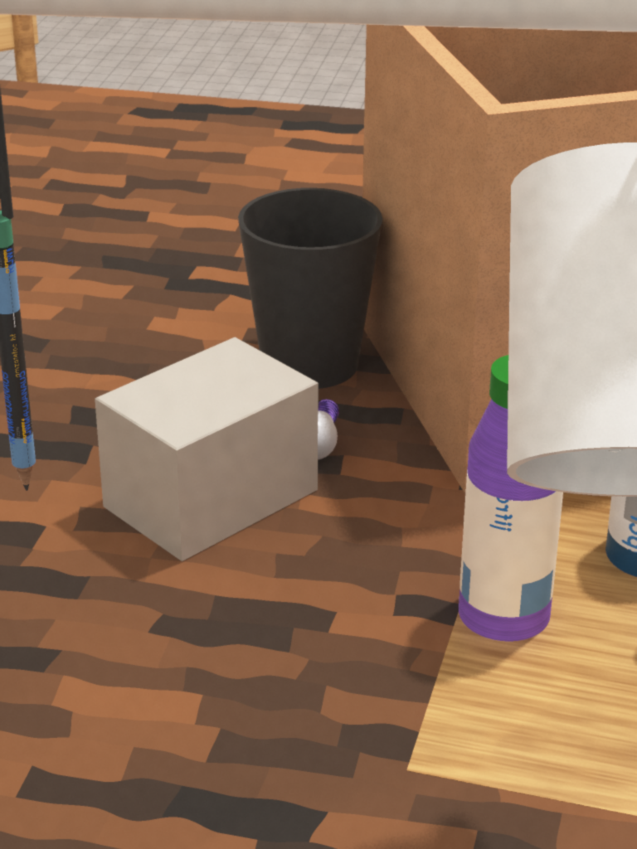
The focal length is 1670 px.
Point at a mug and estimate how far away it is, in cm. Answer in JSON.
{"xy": [574, 322], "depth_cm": 55.1}
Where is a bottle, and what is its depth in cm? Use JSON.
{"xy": [505, 533], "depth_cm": 77.7}
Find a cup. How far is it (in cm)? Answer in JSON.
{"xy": [311, 282], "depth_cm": 96.1}
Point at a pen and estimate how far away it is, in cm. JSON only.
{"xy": [14, 361], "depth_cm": 61.3}
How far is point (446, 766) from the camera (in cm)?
73.8
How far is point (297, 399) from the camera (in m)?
0.876
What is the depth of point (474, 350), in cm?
87.1
